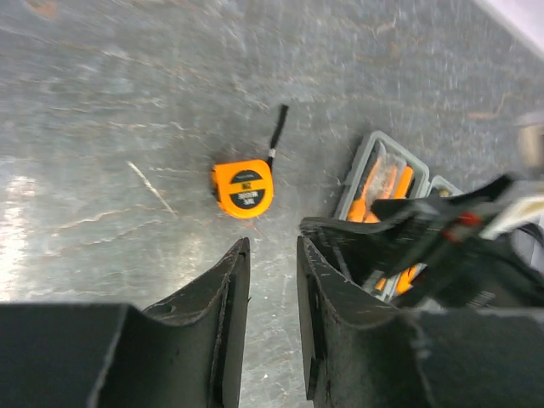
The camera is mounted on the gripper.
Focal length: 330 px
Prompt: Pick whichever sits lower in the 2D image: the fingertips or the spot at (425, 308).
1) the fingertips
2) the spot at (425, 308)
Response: 2

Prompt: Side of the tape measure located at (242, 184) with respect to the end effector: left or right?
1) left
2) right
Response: 1

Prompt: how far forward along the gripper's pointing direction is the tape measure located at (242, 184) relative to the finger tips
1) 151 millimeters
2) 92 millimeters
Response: 1

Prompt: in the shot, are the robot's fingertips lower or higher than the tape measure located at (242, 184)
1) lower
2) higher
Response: 1

